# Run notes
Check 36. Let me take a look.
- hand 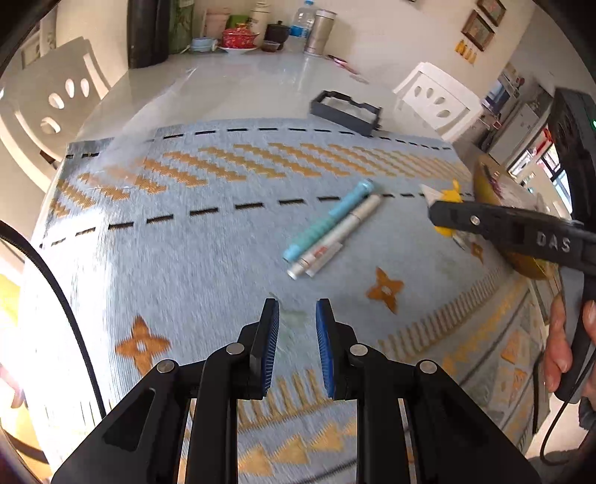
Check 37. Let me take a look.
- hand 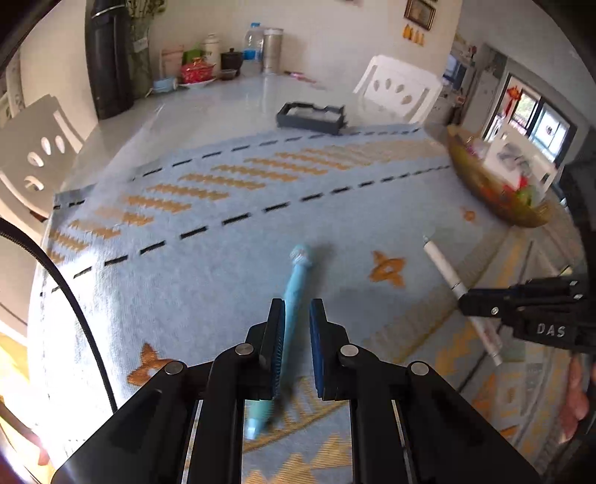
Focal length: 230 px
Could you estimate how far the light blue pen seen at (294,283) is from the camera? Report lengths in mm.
166 millimetres.
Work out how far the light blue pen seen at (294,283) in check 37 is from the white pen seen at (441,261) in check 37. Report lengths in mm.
142 millimetres.
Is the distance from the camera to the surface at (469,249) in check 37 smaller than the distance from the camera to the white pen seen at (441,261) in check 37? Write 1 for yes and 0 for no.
0
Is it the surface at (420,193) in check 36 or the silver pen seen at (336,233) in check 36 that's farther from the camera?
The surface at (420,193) in check 36.
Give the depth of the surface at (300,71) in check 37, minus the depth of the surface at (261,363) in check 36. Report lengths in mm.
677 millimetres.
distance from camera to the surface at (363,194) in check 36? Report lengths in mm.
227 millimetres.
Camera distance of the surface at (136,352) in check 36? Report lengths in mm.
117 millimetres.
